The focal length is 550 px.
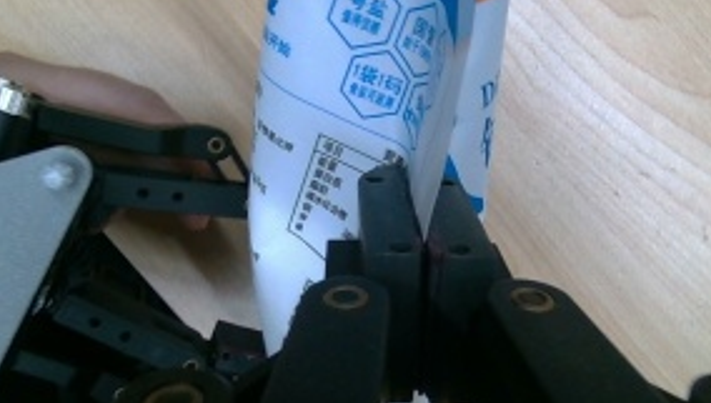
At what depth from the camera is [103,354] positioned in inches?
6.43

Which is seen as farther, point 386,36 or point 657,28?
point 657,28

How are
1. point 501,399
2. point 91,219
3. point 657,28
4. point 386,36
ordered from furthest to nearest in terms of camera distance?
point 657,28 → point 91,219 → point 386,36 → point 501,399

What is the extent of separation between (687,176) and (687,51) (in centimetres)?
6.1

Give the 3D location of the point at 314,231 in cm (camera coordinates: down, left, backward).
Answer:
(0.8, 1.1, -15.2)

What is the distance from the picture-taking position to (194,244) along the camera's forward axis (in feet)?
0.872

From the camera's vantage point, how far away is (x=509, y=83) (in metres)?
0.261

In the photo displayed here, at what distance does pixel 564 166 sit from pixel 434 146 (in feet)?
0.575

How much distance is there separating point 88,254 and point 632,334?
0.791 ft

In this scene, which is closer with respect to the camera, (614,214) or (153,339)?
(153,339)

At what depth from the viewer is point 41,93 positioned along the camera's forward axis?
18.2cm

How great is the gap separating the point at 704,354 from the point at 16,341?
287 millimetres

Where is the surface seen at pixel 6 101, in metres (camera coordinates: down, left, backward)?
(-0.028, 0.097, -0.151)

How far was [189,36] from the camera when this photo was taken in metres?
0.263

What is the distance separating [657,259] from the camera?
262 millimetres

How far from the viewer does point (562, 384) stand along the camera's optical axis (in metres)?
0.058

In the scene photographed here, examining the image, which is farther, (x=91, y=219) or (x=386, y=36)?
(x=91, y=219)

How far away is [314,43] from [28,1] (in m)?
0.210

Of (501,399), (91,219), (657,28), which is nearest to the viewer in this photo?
(501,399)

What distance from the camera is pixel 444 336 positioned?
0.083 m

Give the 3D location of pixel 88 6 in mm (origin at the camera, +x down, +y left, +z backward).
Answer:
(-95, 130, -264)

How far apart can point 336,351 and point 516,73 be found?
0.227 m

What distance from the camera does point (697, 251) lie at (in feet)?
0.858
